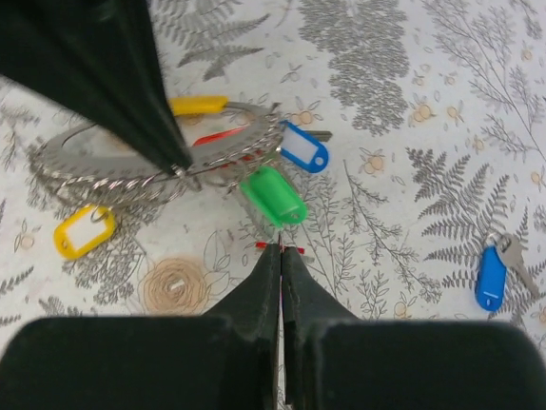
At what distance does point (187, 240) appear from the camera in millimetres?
237

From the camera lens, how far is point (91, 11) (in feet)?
0.333

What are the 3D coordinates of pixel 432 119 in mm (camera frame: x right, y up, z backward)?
(122, 66, -281)

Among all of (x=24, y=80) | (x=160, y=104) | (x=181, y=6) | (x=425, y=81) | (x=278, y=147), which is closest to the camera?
(x=24, y=80)

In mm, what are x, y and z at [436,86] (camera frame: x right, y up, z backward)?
(127, 93, -286)

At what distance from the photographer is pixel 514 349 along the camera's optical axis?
0.032m

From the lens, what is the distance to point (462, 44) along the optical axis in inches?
11.67

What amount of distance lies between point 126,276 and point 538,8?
396mm

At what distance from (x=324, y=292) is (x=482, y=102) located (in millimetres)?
270

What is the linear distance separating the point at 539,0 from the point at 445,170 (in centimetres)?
19.0

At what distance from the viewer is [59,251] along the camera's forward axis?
22.0 cm

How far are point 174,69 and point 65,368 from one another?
0.814 ft

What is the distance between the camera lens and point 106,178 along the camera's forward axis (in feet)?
0.563

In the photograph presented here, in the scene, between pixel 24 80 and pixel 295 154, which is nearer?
pixel 24 80

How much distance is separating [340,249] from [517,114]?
0.191m

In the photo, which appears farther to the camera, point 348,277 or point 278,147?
point 348,277

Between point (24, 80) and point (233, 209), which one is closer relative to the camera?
point (24, 80)

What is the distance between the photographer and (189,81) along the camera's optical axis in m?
0.252

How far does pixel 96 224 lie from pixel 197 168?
0.087 meters

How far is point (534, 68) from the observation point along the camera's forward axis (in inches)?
12.06

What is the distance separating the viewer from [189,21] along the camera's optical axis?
0.847ft

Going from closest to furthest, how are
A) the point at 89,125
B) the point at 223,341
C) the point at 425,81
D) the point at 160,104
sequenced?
the point at 223,341, the point at 160,104, the point at 89,125, the point at 425,81

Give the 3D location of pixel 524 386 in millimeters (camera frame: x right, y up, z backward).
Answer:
(21, -15, -30)
